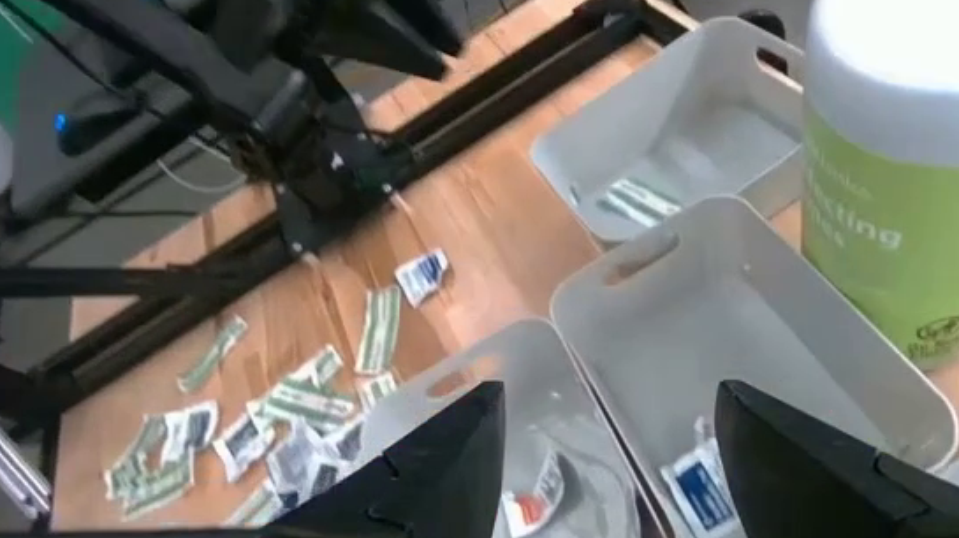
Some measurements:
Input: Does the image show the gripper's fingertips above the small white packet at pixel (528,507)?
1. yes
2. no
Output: 1.
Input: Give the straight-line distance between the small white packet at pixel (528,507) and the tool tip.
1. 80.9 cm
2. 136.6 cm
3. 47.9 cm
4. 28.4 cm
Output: 4.
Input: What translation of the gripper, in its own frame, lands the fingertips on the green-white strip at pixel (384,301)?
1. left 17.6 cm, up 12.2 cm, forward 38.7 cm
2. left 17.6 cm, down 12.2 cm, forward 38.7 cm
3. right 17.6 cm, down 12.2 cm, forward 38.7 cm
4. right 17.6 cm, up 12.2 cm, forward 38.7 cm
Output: 2.
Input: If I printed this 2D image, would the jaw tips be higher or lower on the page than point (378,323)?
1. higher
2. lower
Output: 2.
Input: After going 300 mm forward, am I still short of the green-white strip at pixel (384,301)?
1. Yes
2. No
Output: 1.
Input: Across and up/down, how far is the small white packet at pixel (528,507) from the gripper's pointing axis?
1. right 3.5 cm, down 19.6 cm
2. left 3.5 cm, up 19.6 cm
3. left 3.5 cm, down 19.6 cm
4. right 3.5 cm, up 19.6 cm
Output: 3.
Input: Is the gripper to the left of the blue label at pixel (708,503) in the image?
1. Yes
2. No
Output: 1.
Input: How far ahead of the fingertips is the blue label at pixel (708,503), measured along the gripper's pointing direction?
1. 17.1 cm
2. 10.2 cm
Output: 1.
